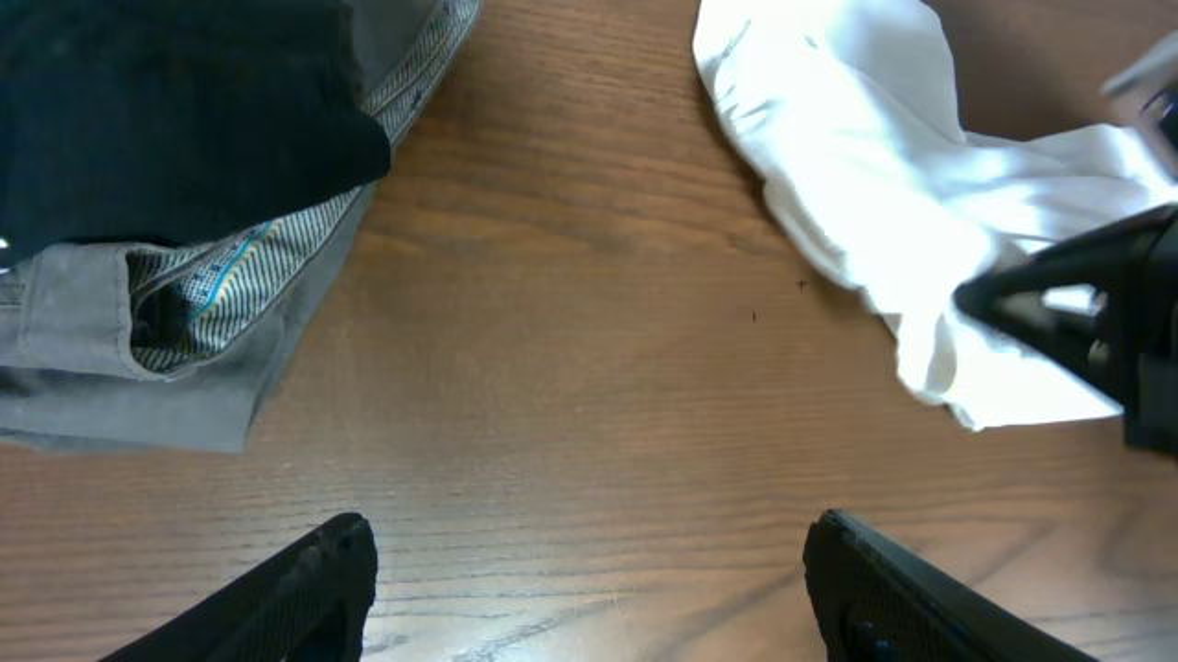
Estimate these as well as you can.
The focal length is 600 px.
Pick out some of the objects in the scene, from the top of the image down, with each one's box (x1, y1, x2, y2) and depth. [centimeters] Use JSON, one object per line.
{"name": "black cloth", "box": [0, 0, 390, 267], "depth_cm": 17.9}
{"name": "gray pants", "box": [0, 0, 479, 451], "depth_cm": 18.7}

